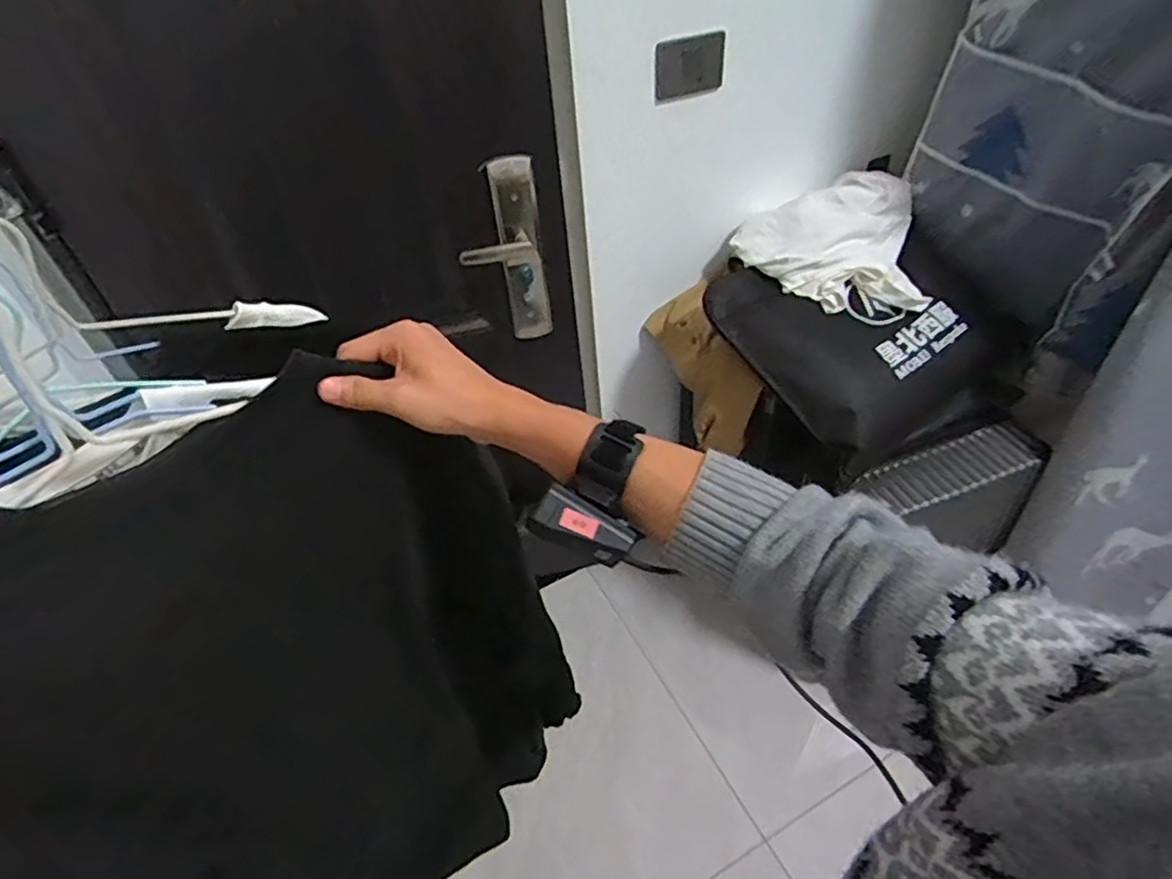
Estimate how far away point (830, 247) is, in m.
1.171
